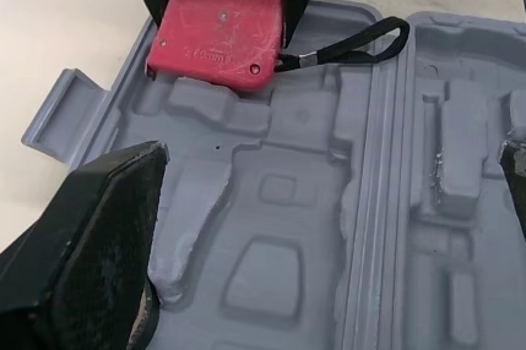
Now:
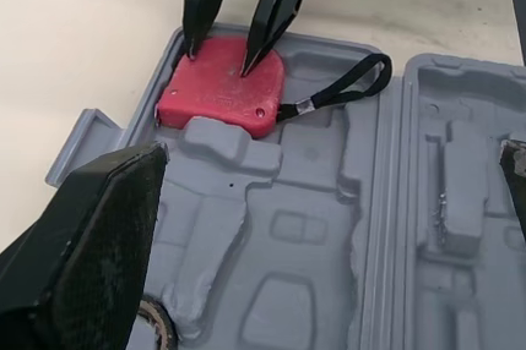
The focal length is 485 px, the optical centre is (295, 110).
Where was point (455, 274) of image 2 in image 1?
[451, 237]
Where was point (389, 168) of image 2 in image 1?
[382, 127]
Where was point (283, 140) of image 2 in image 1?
[273, 101]
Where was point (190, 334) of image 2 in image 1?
[171, 297]
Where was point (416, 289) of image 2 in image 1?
[409, 252]
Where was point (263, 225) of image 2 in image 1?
[250, 188]
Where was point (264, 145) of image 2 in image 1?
[252, 106]
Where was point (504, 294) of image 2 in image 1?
[503, 257]
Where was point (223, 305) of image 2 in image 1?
[207, 268]
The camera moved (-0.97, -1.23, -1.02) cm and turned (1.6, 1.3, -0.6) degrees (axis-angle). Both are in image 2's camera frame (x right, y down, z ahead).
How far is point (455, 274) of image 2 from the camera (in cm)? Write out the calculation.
Same point in image 1: (451, 237)
Lens distortion: small
With the camera's turn undone = (451, 237) rotated by (-1.6, -1.3, 0.6) degrees = (439, 252)
Disparity in y = 252 - 274 = -22 px
Pixels from centre = 252 - 110 = 142 px
Depth = (focal length · move down - pixels from centre · move ahead) / disparity = (485 · (-1.23) - 142 · (-1.02)) / (-22) = (-596.55 - (-144.84)) / (-22) = -451.71 / (-22) = 20.5 cm
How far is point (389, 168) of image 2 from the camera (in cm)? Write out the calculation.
Same point in image 1: (382, 127)
Lens distortion: small
With the camera's turn undone = (382, 127) rotated by (-1.6, -1.3, 0.6) degrees = (371, 141)
Disparity in y = 141 - 168 = -27 px
Pixels from centre = 141 - 110 = 31 px
Depth = (focal length · move down - pixels from centre · move ahead) / disparity = (485 · (-1.23) - 31 · (-1.02)) / (-27) = (-596.55 - (-31.62)) / (-27) = -564.93 / (-27) = 20.9 cm
